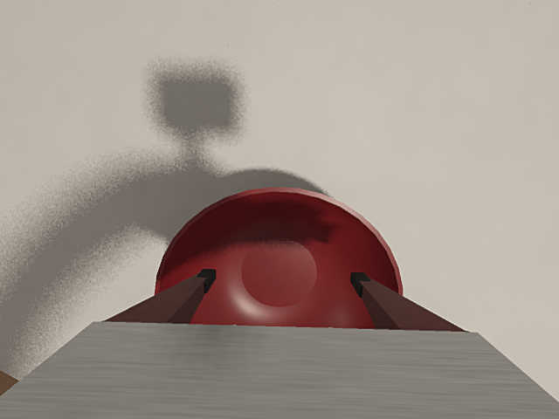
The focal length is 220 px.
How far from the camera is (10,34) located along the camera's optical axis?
0.176 metres

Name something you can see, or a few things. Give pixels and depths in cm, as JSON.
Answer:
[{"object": "bowl", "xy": [280, 260], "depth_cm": 21.1}]

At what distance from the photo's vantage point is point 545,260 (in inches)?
8.41

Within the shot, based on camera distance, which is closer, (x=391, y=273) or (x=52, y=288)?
(x=391, y=273)

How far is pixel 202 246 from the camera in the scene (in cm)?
18.3

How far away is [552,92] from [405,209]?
146 millimetres

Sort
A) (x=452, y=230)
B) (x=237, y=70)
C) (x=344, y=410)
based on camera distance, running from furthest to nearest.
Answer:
(x=452, y=230), (x=237, y=70), (x=344, y=410)

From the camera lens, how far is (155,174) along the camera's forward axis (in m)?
0.198

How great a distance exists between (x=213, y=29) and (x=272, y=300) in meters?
0.240

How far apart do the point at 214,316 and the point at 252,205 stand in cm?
11.3

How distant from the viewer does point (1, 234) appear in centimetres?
21.1

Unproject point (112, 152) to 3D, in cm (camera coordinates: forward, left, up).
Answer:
(19.4, 14.6, 5.0)

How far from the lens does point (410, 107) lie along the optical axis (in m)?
0.185

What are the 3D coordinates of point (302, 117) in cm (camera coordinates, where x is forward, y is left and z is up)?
(18.8, -2.0, 7.8)

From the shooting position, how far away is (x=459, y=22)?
0.172 metres

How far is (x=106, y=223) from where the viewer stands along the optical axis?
0.683 feet

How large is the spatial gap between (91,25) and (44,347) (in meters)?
0.317

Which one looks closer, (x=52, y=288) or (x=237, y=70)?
(x=237, y=70)
